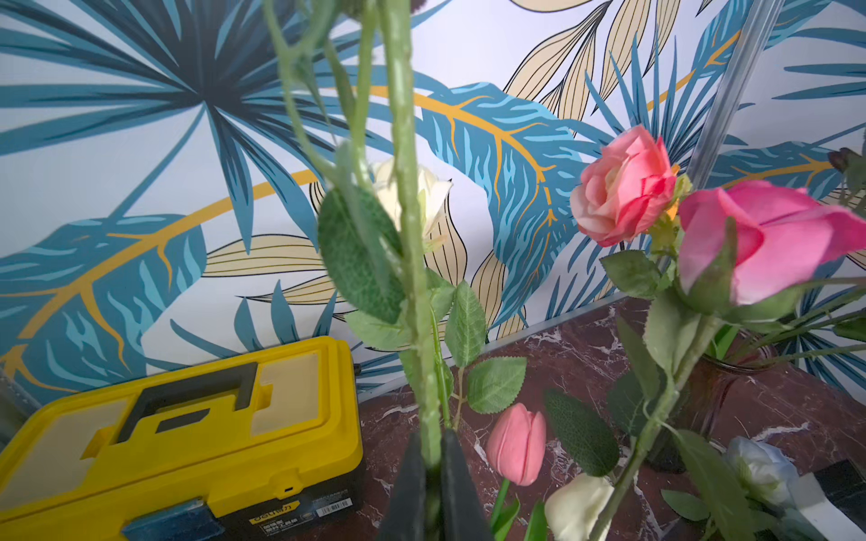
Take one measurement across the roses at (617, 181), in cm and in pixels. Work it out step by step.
Actual size ~ 5.8 cm
Edge pixels: (594, 162), (658, 216)
Apparent size = sqrt((658 - 594)**2 + (216 - 162)**2) = 84 px
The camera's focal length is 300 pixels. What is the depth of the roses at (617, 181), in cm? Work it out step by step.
Distance from the camera = focal length * actual size / apparent size = 300 * 5.8 / 84 = 20.7 cm
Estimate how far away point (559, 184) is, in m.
0.574
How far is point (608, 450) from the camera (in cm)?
18.0
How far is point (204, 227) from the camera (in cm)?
36.2
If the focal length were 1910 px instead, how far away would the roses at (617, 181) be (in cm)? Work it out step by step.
Distance from the camera = focal length * actual size / apparent size = 1910 * 5.8 / 84 = 131.9 cm
